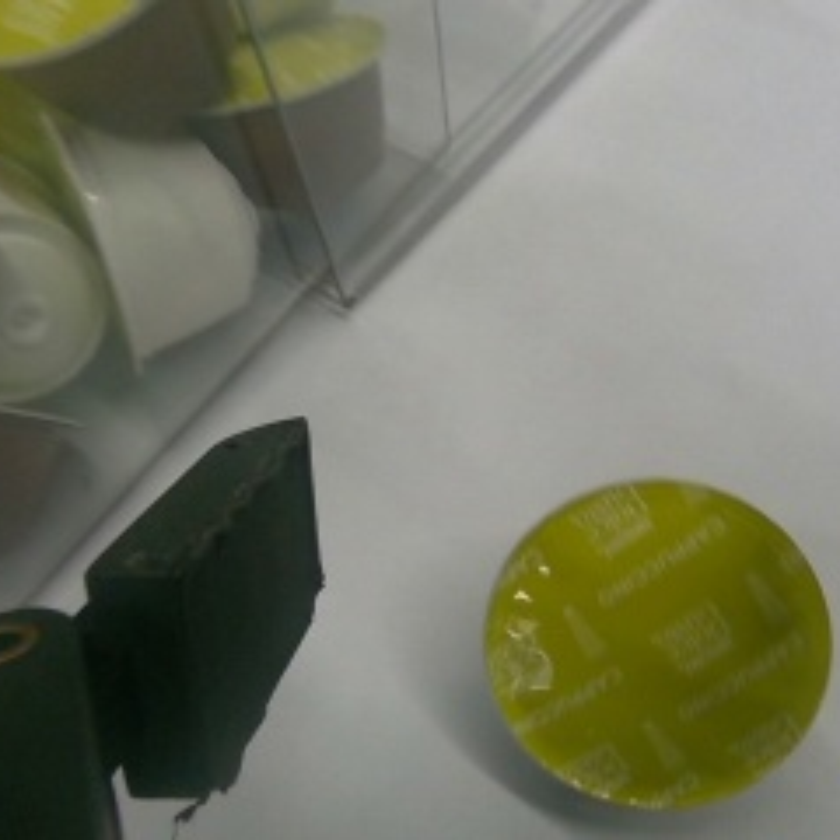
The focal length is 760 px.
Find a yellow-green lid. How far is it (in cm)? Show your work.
Pixel: (659, 621)
Edge pixels: (504, 568), (811, 721)
Size in the image = sqrt((811 - 504)^2 + (721 - 568)^2) = 343 px
Real size: about 5.3 cm
Distance from the camera = focal length * real size / size in the image = 760 * 5.3 / 343 = 11.7 cm
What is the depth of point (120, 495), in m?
0.166
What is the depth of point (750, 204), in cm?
20.4
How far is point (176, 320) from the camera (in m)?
0.151
